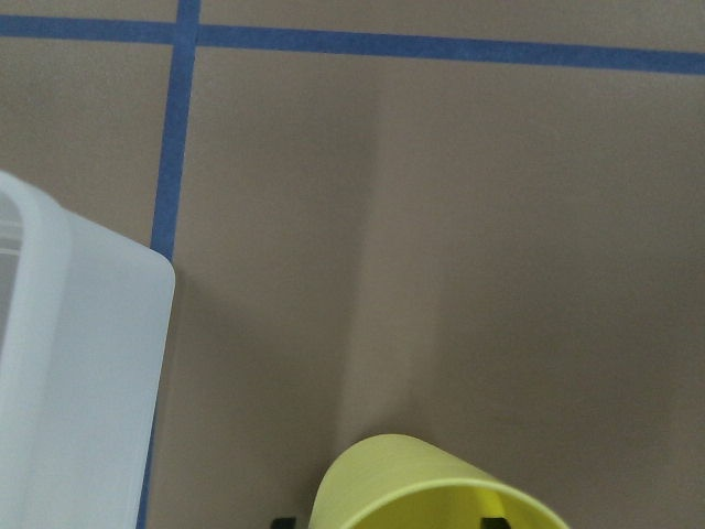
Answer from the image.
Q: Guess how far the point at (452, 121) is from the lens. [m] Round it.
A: Roughly 0.21 meters from the viewpoint.
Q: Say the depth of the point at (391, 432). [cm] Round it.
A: Roughly 21 centimeters from the viewpoint.
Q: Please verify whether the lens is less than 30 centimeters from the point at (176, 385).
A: yes
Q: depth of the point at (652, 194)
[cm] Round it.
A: Its depth is about 21 centimeters.
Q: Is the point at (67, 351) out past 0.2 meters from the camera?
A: no
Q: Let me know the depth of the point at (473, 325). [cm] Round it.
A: It's roughly 21 centimeters from the lens.
